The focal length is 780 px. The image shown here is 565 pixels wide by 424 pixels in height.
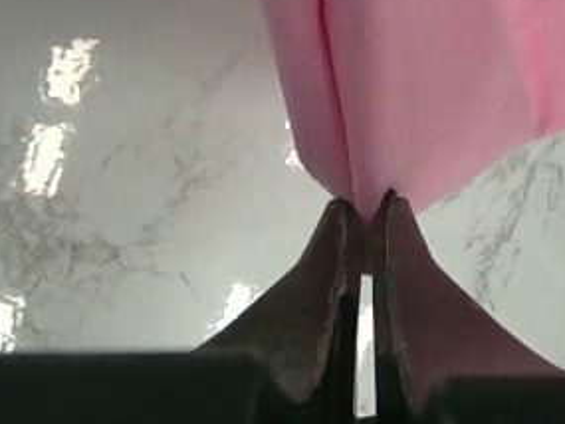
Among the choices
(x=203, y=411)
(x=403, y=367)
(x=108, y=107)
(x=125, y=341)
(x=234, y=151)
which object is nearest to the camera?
(x=203, y=411)

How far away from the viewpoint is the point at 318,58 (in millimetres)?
148

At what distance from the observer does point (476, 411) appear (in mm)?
33

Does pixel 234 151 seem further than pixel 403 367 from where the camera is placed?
Yes

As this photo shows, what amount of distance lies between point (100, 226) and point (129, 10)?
56 millimetres

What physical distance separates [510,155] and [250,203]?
0.10 metres

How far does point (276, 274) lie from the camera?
0.24 meters

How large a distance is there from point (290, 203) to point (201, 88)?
49 millimetres

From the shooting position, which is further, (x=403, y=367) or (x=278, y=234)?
(x=278, y=234)

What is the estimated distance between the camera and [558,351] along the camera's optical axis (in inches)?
13.74

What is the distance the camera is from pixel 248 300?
0.774ft

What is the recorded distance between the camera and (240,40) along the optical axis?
0.18m

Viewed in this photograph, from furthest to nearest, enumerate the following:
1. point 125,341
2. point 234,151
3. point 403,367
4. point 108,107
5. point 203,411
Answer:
point 125,341, point 234,151, point 108,107, point 403,367, point 203,411

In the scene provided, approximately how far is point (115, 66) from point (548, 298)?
217mm

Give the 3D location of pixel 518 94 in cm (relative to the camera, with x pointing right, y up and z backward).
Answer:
(7.0, 3.5, -22.2)

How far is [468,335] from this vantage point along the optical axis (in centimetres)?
8.2

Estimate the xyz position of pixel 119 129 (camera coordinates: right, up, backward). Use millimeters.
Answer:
(-37, 19, -184)

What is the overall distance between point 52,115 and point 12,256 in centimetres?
3.7

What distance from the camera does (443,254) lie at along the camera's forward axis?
269mm

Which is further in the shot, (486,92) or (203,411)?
(486,92)

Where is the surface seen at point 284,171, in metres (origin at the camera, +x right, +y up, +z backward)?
(0.001, 0.011, -0.214)

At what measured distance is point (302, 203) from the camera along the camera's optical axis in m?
0.22

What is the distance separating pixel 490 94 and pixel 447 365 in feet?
0.49
